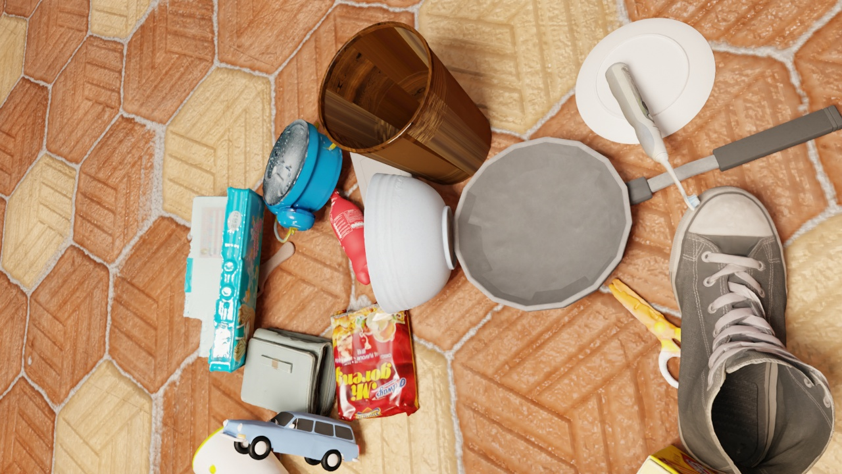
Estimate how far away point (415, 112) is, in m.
0.58
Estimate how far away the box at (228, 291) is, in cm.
80.2
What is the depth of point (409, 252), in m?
0.60
